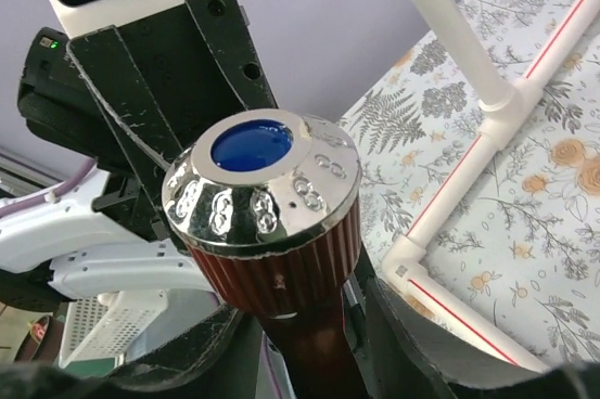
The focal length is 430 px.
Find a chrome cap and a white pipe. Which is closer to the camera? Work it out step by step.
Chrome cap: pixel (233, 206), depth: about 7.7 cm
White pipe: pixel (448, 25), depth: about 33.1 cm
Comparison: 7.7 < 33.1
Closer to the camera: chrome cap
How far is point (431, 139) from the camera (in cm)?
51.0
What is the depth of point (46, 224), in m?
0.363
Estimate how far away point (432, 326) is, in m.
0.100
